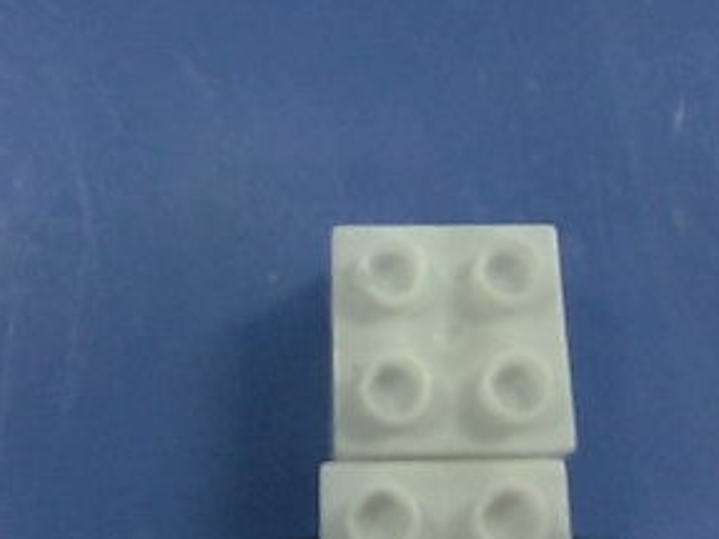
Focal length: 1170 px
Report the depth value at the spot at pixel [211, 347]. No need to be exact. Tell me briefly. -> I'd estimate 0.18 m.
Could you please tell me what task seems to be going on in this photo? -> It may be a block handling or stacking task, though no action is clearly visible.
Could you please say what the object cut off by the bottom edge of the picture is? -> It is a pale grey or white toy brick with round, hollow studs.
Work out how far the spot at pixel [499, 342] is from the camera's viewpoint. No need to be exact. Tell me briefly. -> Approximately 0.16 m.
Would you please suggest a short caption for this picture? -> Pale toy bricks on a blue surface
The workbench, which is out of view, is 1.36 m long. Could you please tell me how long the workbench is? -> The workbench is 1.36 m long.
